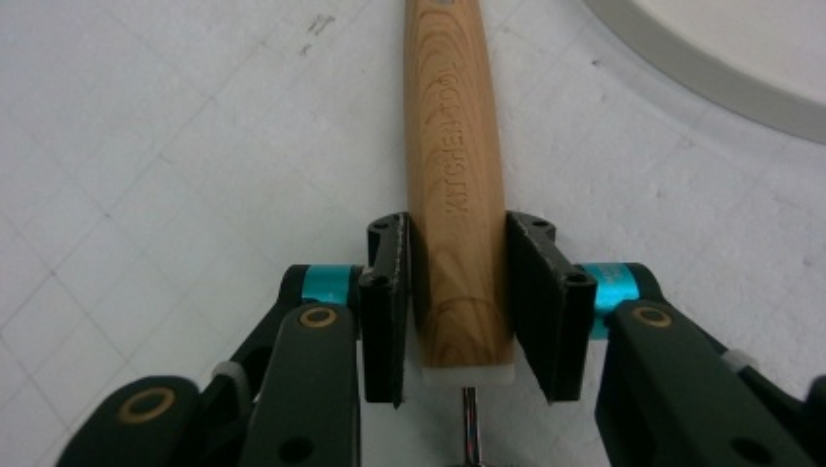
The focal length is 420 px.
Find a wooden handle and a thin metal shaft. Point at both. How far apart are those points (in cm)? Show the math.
Wooden handle: pixel (454, 166), depth ≈ 9.3 cm
Thin metal shaft: pixel (468, 392), depth ≈ 8.7 cm
Difference across the image ≈ 4.8 cm
Depth difference = 9.3 - 8.7 = 0.6 cm
Straight-line distance = √(difference across the image² + depth difference²) = √(4.8² + 0.6²) = 4.8 cm
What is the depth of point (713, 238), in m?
0.101
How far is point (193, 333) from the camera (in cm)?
11.7
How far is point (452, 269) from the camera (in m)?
0.089
